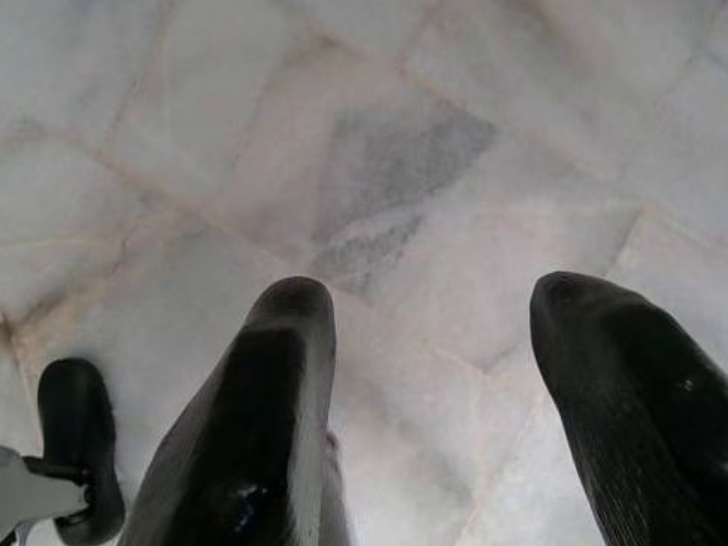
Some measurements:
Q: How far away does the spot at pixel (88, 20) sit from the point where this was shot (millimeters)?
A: 712 mm
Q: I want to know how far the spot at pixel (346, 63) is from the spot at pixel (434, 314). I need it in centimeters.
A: 30.8 cm
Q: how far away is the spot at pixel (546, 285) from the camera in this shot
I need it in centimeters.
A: 9.7 cm
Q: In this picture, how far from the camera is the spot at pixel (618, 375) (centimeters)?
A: 7.0 cm
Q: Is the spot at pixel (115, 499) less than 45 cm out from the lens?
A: No
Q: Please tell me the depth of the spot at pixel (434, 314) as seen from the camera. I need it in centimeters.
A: 67.4 cm
